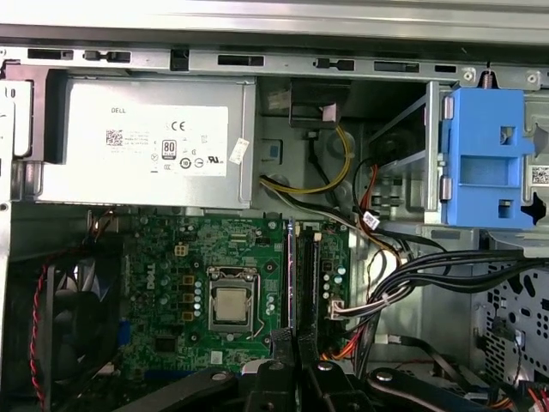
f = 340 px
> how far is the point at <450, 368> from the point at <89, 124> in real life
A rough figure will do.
About 36 centimeters.
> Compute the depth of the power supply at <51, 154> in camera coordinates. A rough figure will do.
Around 20 centimeters.
